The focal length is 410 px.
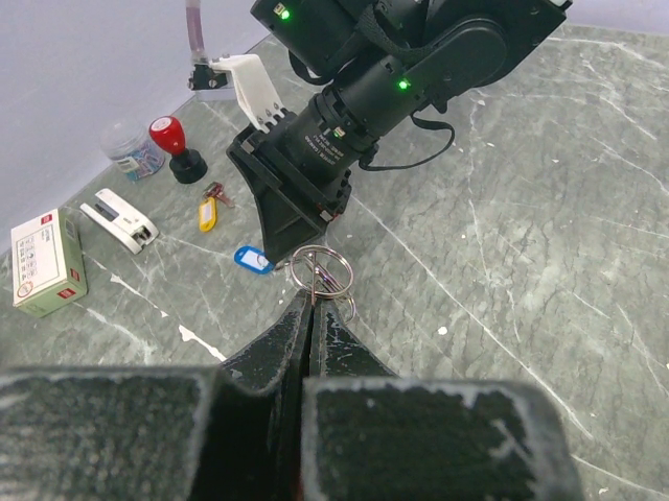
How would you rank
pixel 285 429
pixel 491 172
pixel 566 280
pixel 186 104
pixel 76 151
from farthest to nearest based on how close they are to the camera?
pixel 186 104, pixel 76 151, pixel 491 172, pixel 566 280, pixel 285 429

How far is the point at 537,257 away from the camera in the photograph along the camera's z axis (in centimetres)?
35.4

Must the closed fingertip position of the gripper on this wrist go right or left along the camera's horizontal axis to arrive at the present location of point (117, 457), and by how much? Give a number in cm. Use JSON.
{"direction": "left", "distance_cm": 1.8}

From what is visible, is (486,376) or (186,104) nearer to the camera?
(486,376)

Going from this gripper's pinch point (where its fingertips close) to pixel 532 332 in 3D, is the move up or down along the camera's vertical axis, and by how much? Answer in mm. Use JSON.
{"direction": "down", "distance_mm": 43}

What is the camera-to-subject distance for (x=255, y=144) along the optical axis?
11.69 inches

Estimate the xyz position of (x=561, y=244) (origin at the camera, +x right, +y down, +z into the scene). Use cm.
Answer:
(20.0, -0.7, 35.7)

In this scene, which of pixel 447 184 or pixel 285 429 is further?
pixel 447 184

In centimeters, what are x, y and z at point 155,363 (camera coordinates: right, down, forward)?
(-15.9, 9.9, 36.3)

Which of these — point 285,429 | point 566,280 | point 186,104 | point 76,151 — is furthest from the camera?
point 186,104

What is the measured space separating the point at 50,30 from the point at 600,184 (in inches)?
23.99

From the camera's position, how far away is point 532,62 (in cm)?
51.3

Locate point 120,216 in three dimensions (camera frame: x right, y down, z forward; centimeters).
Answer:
(-23.2, -4.0, 44.5)

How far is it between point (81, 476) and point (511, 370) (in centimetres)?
32.1

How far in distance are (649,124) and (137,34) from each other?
617 millimetres

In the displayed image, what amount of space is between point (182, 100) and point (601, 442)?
25.78 inches

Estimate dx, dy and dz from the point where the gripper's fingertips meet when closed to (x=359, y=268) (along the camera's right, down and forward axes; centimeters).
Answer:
(2.3, -0.4, 23.3)

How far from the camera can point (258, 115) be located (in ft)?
1.002

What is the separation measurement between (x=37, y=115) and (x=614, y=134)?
64.8 cm

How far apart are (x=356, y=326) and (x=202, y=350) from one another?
5.49 inches

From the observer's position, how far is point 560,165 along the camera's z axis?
0.408 m

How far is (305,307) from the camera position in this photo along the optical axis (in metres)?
0.123

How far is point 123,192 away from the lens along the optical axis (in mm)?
512

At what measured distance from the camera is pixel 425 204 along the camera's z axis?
41.1 centimetres

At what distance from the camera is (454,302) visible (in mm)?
345

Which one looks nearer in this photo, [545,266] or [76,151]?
[545,266]

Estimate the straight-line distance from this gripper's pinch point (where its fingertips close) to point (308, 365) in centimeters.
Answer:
6.2
